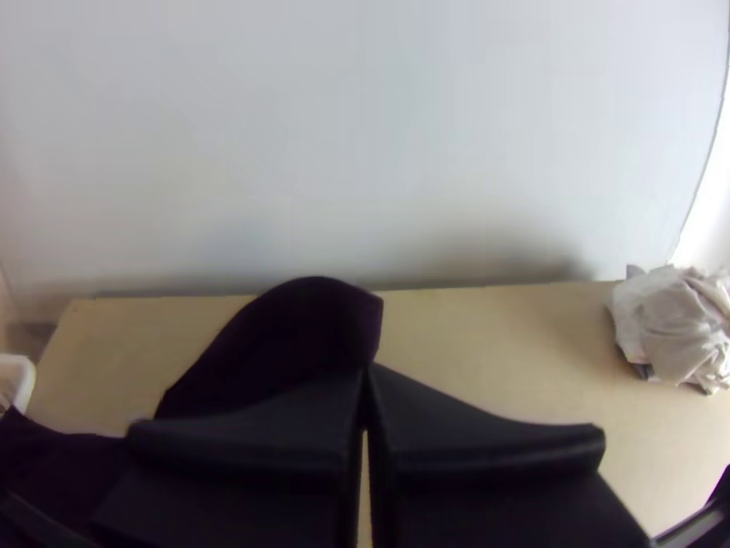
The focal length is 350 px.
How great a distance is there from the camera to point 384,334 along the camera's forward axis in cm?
45.8

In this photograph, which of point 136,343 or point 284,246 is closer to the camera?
point 136,343

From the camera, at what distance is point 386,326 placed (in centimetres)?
47.2

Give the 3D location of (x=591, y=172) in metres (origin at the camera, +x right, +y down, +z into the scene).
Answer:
(0.471, -0.214, 0.596)

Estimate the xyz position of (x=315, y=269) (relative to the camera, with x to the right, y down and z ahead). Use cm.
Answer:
(-8.9, -0.8, 63.2)

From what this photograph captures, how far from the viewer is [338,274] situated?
647 millimetres

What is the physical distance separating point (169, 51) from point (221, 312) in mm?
389

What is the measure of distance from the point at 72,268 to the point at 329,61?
622 mm

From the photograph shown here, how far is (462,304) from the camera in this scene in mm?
521

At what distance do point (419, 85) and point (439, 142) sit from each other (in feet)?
0.330

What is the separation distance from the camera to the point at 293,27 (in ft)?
1.257

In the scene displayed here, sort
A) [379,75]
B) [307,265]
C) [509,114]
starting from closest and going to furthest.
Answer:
[379,75] → [509,114] → [307,265]

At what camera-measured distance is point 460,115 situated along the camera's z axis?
0.500 meters

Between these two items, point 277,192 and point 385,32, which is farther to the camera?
point 277,192

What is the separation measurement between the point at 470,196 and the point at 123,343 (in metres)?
0.606

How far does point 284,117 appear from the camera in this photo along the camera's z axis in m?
0.462

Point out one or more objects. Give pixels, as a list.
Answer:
- dark garment (278, 345)

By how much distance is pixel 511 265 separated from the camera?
0.710m
